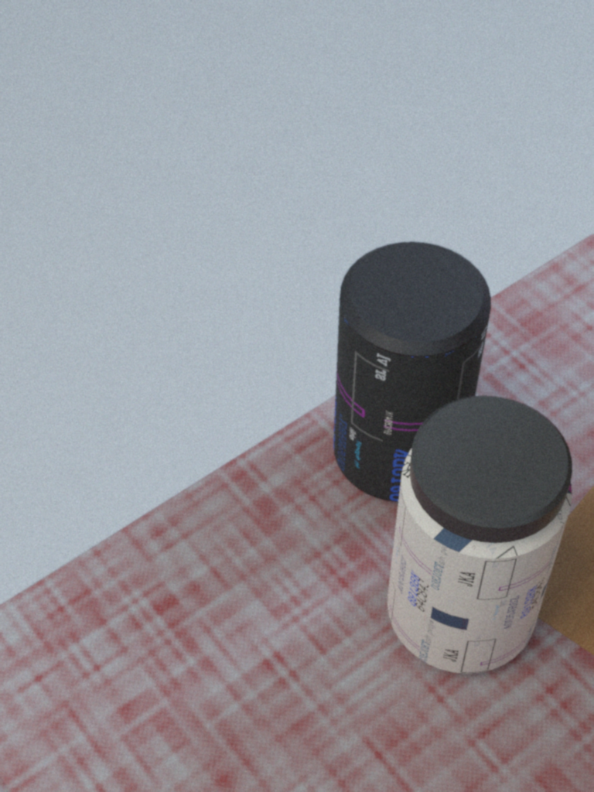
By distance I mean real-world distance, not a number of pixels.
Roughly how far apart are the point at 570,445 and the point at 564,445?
159mm

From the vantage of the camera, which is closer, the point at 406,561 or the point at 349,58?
the point at 406,561

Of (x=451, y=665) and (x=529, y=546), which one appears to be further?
(x=451, y=665)

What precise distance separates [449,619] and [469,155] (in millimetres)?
1698

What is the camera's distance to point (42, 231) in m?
2.084

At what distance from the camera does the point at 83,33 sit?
2.369 m

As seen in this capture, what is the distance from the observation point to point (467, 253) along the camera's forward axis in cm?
205.9

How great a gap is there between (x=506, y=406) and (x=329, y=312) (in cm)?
144.5

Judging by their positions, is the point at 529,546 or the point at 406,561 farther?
the point at 406,561

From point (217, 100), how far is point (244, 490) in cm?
168.2

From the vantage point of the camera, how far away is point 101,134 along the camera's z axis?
2214 millimetres

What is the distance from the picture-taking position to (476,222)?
6.885 ft

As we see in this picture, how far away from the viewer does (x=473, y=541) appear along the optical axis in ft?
1.736

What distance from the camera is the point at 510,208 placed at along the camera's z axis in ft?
6.945

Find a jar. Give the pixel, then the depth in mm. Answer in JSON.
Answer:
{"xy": [477, 531], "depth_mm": 521}

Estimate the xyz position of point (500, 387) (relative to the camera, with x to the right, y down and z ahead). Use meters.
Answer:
(0.106, -0.004, 0.715)

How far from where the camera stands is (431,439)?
0.539m

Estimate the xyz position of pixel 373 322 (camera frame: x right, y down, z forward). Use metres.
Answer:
(0.033, -0.031, 0.582)
